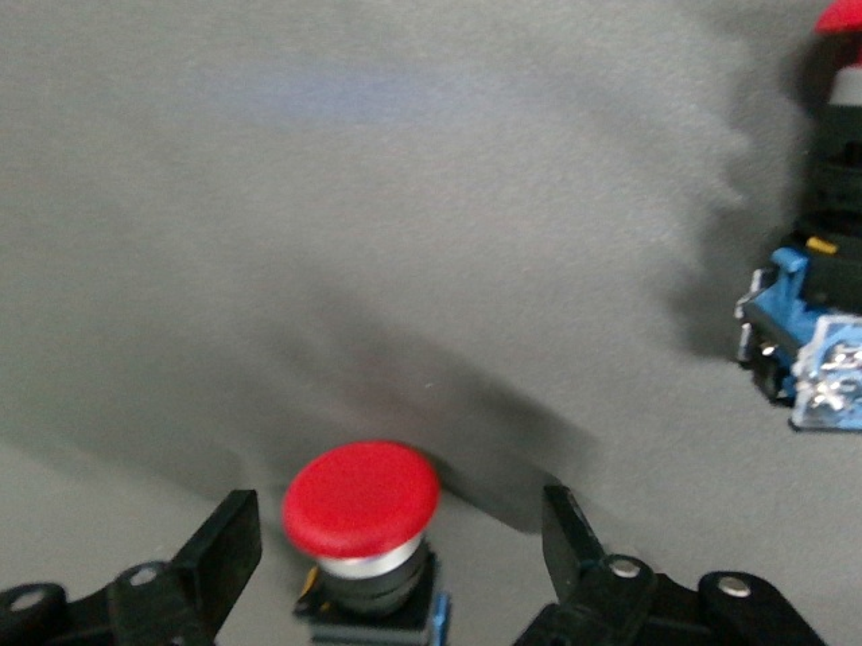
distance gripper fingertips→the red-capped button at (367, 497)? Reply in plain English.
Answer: Estimated at 4.2 cm.
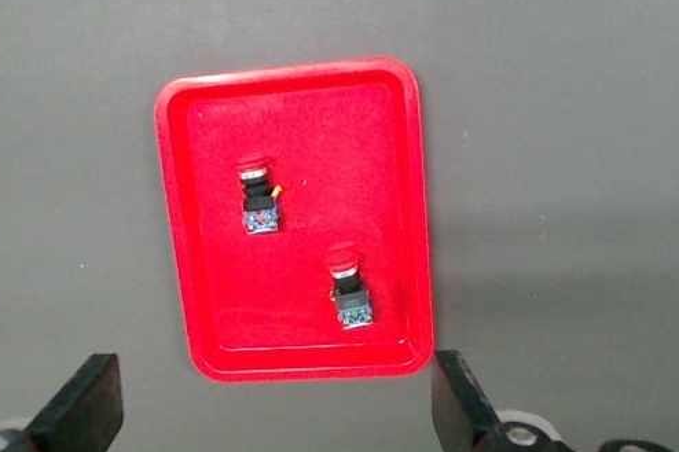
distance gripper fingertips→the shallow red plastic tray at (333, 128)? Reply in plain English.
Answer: Estimated at 40.5 cm.
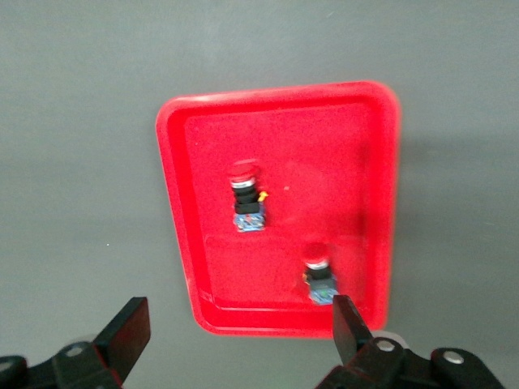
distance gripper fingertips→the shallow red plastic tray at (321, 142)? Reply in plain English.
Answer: Estimated at 24.8 cm.
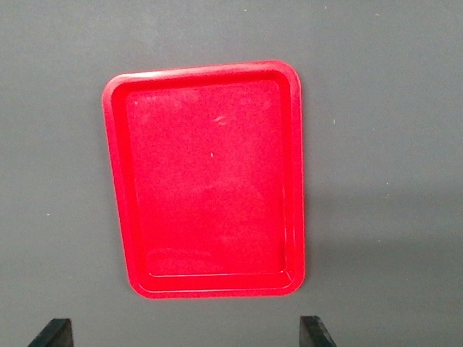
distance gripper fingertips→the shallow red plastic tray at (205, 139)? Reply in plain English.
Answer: Estimated at 41.0 cm.
